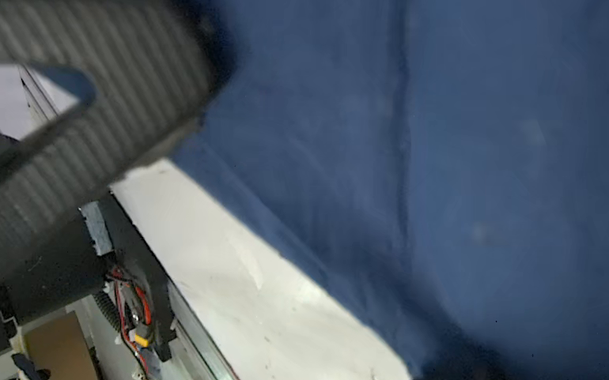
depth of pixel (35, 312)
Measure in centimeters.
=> about 40.8 centimeters
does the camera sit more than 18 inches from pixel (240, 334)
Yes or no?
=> no
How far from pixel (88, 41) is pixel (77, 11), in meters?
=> about 0.004 meters
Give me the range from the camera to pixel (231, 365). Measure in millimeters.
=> about 282 millimeters
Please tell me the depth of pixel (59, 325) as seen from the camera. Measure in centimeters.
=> about 90.6 centimeters
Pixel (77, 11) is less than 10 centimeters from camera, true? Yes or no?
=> yes
